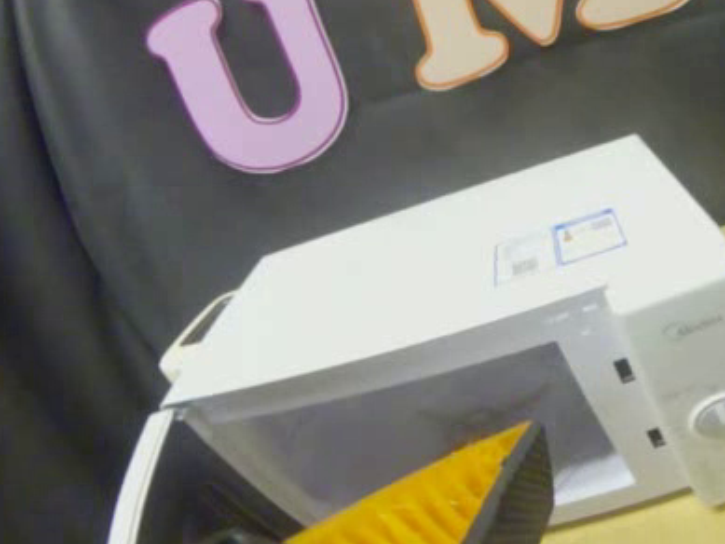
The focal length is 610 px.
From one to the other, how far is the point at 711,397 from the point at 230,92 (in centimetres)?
76.5

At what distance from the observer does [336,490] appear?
544 mm

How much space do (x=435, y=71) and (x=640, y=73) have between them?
0.263 metres

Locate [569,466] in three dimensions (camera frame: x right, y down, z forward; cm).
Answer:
(15.4, 18.7, 45.9)

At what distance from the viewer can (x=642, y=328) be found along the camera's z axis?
29.7cm

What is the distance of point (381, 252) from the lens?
518mm

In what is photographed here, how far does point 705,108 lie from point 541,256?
46.5cm

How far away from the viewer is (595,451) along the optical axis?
45.6cm

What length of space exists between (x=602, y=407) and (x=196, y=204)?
76.1 centimetres

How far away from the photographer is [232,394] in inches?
16.88

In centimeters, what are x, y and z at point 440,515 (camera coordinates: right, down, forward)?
(1.0, 5.6, 11.5)

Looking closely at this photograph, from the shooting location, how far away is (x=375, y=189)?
0.829m

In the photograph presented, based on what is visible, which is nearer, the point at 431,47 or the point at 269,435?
the point at 269,435

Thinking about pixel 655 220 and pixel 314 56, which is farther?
pixel 314 56

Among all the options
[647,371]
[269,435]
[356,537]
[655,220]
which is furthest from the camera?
[269,435]

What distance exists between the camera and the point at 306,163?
0.847m

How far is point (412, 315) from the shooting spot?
394 mm

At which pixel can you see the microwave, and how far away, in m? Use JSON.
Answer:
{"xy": [483, 323], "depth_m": 0.347}
